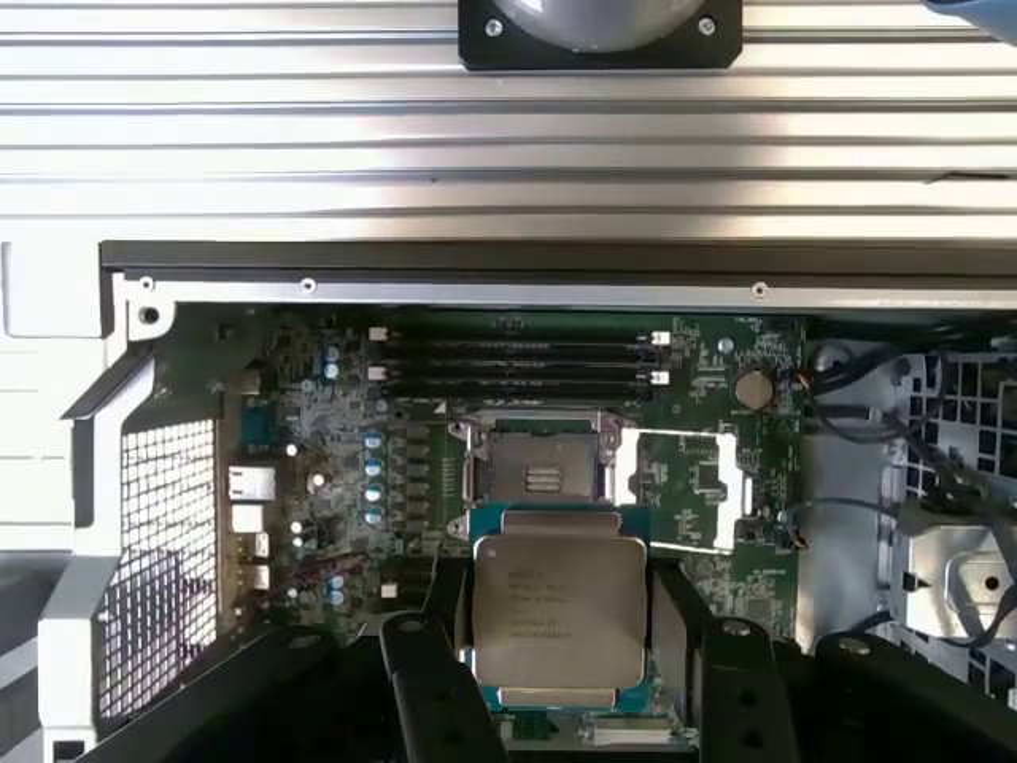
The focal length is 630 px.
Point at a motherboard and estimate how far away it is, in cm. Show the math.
Pixel: (393, 420)
Opposite edges: (274, 474), (798, 474)
Size in the image = 798 - 274 = 524 px
Actual size ~ 28.4 cm
Distance from the camera = focal length * actual size / size in the image = 630 * 28.4 / 524 = 34.1 cm
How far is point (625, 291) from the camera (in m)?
0.192
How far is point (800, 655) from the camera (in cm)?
11.3
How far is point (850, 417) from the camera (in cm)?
36.2
